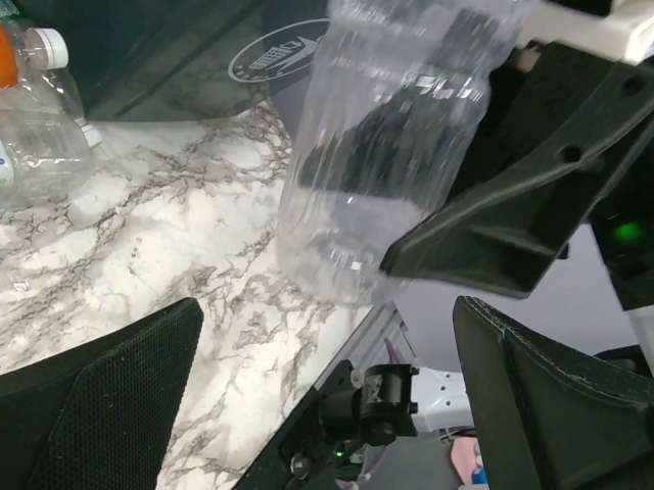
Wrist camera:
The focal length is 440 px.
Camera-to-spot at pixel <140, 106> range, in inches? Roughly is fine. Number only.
19
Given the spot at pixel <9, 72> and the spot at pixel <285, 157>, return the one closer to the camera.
spot at pixel <9, 72>
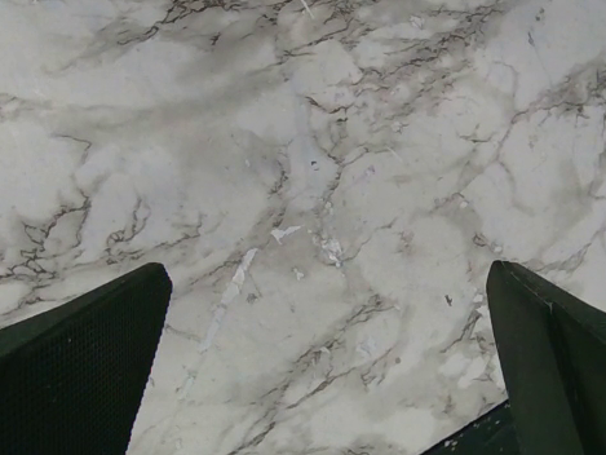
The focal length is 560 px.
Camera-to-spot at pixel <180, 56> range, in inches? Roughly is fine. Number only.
11
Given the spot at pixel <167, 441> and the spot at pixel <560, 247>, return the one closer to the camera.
spot at pixel <167, 441>
